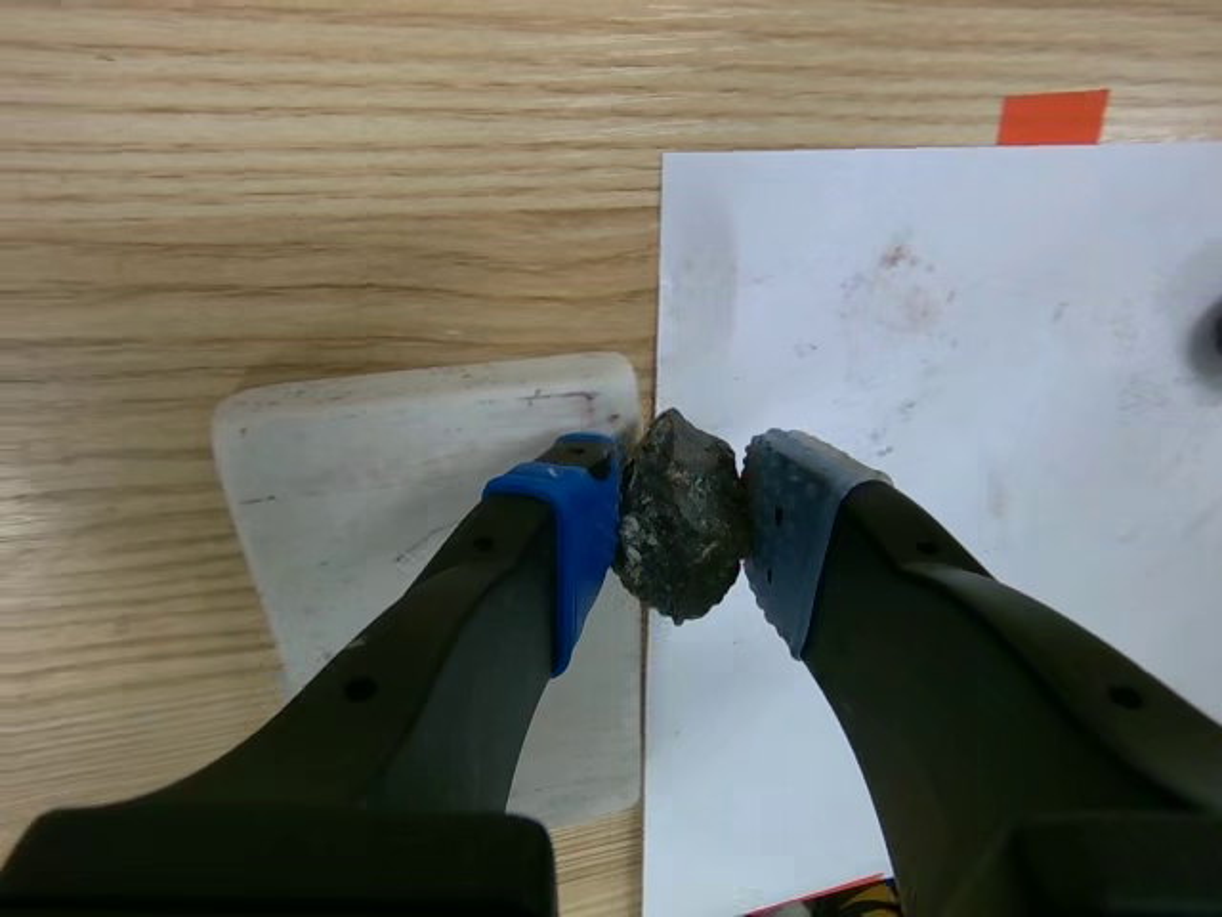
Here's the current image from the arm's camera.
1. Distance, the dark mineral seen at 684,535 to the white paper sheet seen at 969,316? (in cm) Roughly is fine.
6 cm
